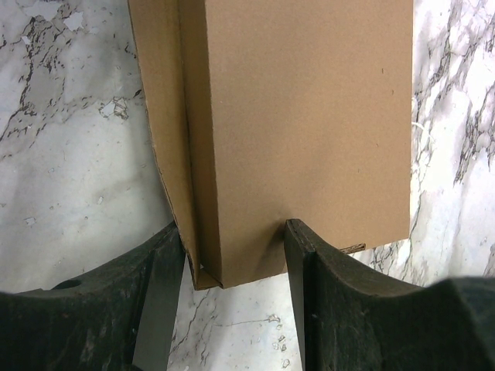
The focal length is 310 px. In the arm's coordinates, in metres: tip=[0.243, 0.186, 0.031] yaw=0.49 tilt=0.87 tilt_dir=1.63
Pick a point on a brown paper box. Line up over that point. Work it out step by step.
Brown paper box: at (296, 86)
Spot straight below the gripper: (235, 224)
Error right in the picture ≈ 0.027 m
Error up in the picture ≈ 0.066 m
Picture right, in the arm's axes = (cos(yaw), sin(yaw)) = (cos(0.49), sin(0.49)) = (0.882, 0.471)
Picture up, in the arm's axes = (-sin(yaw), cos(yaw)) = (-0.471, 0.882)
Move = error right · picture right + error up · picture up = 0.027 · (0.882, 0.471) + 0.066 · (-0.471, 0.882) = (-0.007, 0.071) m
Target = tip + move = (0.243, 0.186) + (-0.007, 0.071) = (0.236, 0.257) m
Distance to move = √((-0.007)² + 0.071²) = 0.071 m
Lined up before moving (within 0.02 m)? 0.071 ≥ 0.02, so no
